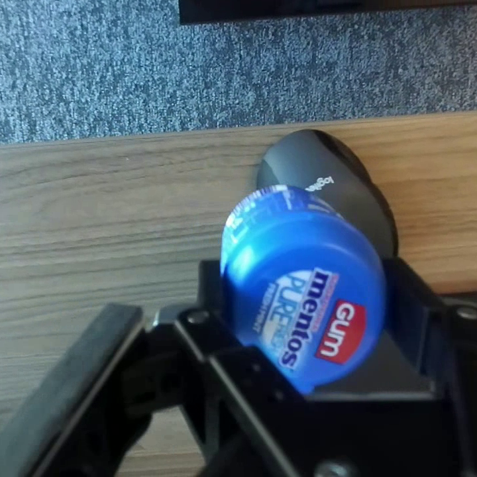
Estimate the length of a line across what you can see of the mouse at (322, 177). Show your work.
Physical size: about 8.3 cm
Edge pixels: (268, 148), (392, 215)
Size in the image = sqrt((392 - 268)^2 + (215 - 148)^2) = 141 px
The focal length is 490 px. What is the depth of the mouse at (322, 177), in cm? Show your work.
Depth = focal length * physical size / size in the image = 490 * 8.3 / 141 = 28.8 cm
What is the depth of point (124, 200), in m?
0.315
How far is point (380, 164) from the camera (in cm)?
30.9
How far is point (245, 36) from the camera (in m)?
0.999
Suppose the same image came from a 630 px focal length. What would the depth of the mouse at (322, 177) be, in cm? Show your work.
Depth = focal length * physical size / size in the image = 630 * 8.3 / 141 = 37.1 cm
